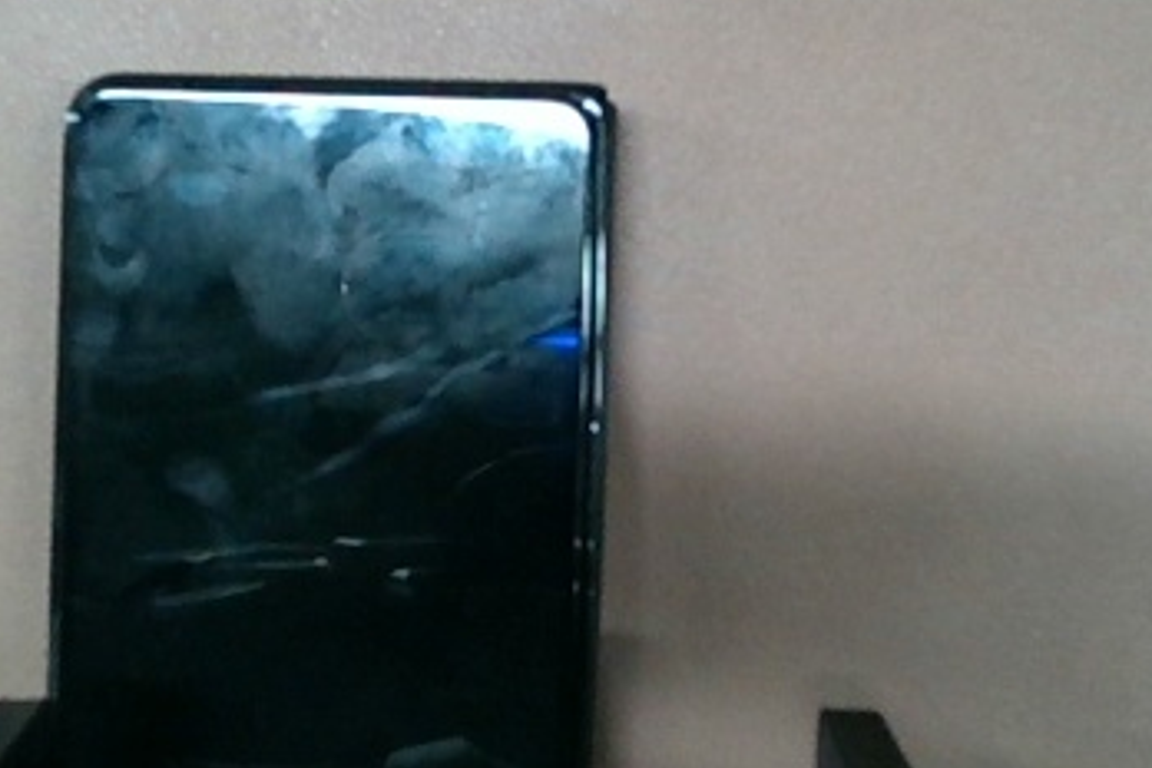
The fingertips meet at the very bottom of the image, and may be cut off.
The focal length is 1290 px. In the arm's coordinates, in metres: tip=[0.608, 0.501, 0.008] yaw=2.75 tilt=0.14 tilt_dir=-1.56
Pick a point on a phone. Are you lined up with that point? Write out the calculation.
Phone: pixel (322, 617)
Where the gripper would land: (449, 739)
Gap right in the picture ≈ -0.016 m
Gap up in the picture ≈ 0.016 m
Picture right, in the arm's axes = (cos(yaw), sin(yaw)) = (cos(2.75), sin(2.75)) = (-0.924, 0.382)
Picture up, in the arm's axes = (-sin(yaw), cos(yaw)) = (-0.382, -0.924)
Move = gap right × picture right + gap up × picture up = -0.016 × (-0.924, 0.382) + 0.016 × (-0.382, -0.924) = (0.009, -0.021) m
Goal = tip + move = (0.608, 0.501) + (0.009, -0.021) = (0.617, 0.480) m
Distance to move = √(0.009² + (-0.021)²) = 0.023 m
Lined up (within 0.02 m)? 0.023 ≥ 0.02, so no
